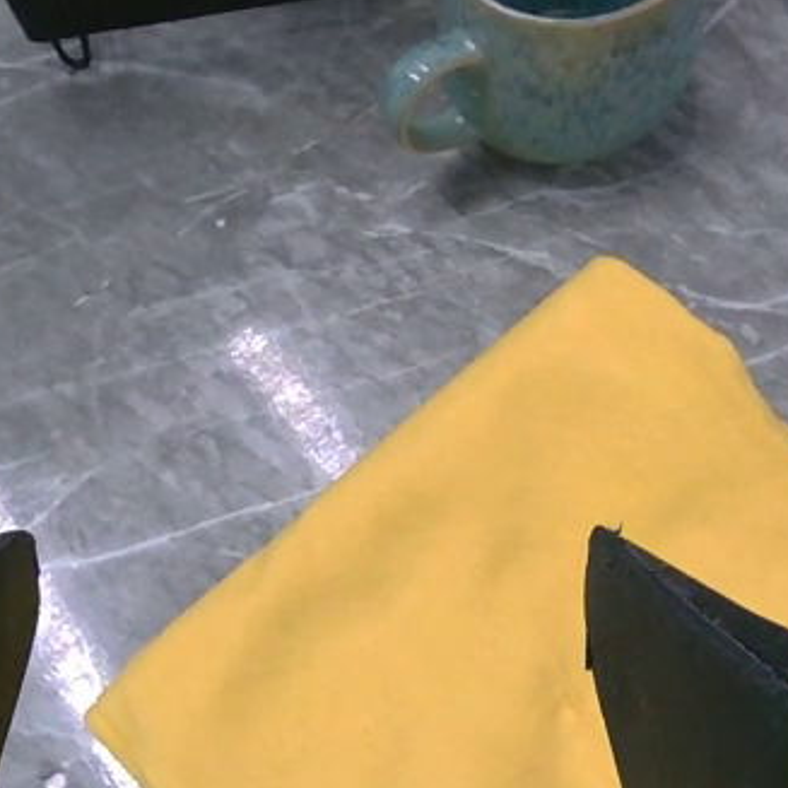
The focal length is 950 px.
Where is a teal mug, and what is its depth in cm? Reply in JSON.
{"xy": [557, 59], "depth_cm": 34.9}
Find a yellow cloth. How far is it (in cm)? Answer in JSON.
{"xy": [365, 745], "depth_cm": 30.9}
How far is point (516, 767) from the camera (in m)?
0.30
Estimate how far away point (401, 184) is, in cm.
42.6
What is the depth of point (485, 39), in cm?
35.7
